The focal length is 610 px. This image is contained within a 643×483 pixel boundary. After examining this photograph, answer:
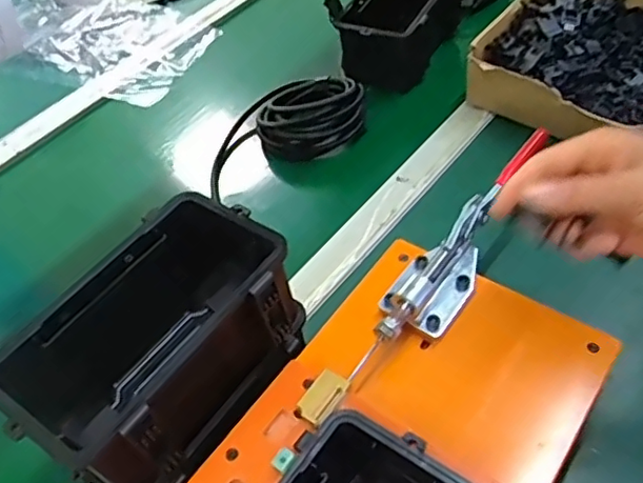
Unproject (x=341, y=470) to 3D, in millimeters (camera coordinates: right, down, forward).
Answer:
(13, 150, 397)

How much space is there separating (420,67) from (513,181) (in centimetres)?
38.5

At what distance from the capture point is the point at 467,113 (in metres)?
0.692

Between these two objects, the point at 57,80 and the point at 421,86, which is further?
the point at 57,80

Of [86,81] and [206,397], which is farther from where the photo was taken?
[86,81]

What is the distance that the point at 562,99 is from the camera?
58.7 cm

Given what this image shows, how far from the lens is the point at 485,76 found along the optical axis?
63.1 centimetres

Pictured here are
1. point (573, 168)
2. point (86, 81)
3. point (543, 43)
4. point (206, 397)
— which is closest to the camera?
point (573, 168)

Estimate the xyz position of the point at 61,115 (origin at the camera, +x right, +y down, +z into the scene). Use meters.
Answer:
(-0.323, -0.157, 0.794)

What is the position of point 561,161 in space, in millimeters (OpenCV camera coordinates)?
(140, -47, 353)

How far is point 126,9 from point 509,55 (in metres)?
0.554

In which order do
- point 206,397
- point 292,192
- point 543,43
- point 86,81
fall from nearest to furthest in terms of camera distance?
1. point 206,397
2. point 543,43
3. point 292,192
4. point 86,81

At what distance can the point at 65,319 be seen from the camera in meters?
0.372

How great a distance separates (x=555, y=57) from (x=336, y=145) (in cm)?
24.4

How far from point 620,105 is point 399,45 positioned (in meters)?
0.242

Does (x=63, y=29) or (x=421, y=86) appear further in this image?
(x=63, y=29)

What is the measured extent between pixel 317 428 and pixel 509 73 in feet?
1.384

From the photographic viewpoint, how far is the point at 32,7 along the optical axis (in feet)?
3.021

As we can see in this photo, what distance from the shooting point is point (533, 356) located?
399 millimetres

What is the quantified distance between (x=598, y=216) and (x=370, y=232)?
0.274m

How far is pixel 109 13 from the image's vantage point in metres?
0.893

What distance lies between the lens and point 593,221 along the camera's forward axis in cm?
34.6

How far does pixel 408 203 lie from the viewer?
24.01 inches
